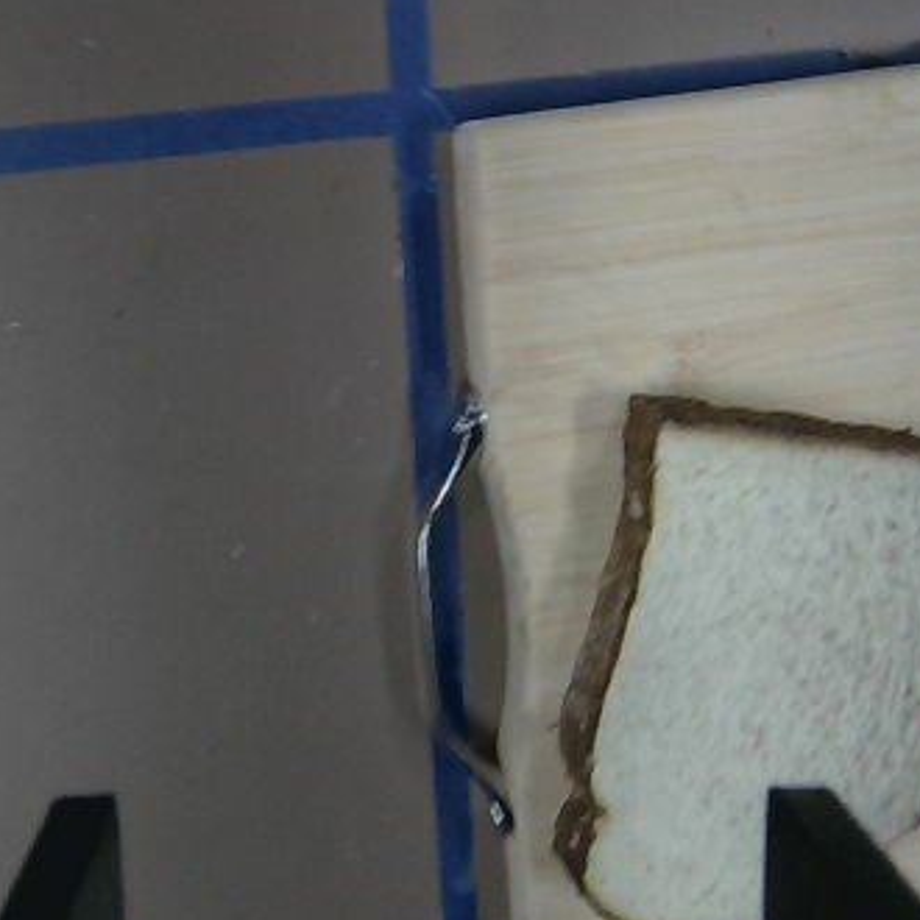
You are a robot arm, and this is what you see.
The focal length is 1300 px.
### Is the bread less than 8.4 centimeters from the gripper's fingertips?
No

